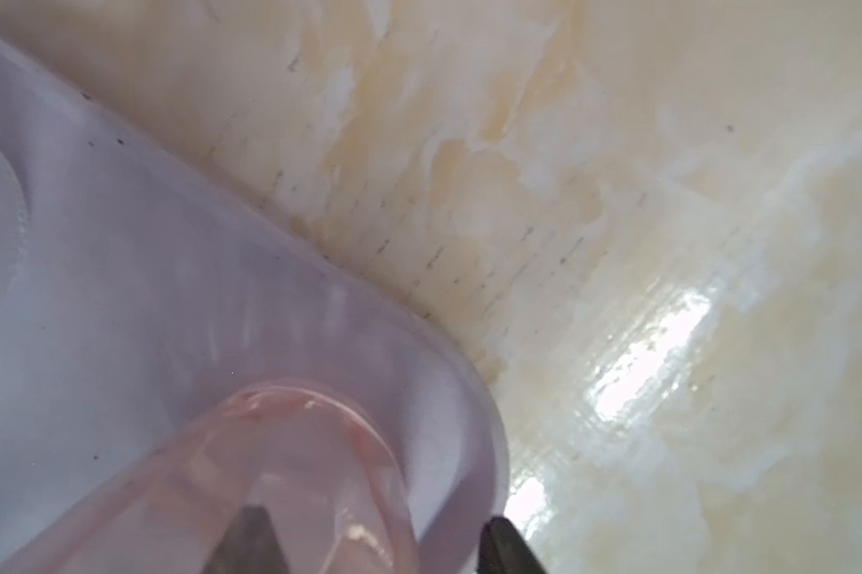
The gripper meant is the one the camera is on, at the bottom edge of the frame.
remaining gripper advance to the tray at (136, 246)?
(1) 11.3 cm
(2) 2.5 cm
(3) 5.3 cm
(3) 5.3 cm
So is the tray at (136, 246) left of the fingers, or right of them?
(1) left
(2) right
(1) left
